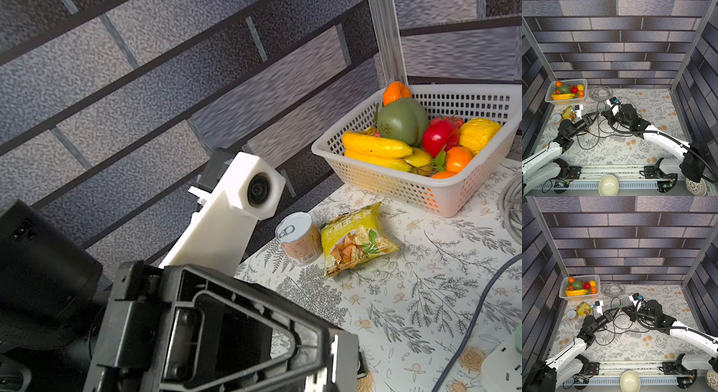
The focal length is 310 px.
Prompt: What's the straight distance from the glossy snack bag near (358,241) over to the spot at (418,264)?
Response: About 10.0 cm.

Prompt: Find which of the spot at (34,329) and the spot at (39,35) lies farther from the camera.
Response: The spot at (39,35).

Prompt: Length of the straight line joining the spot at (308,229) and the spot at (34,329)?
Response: About 41.1 cm.

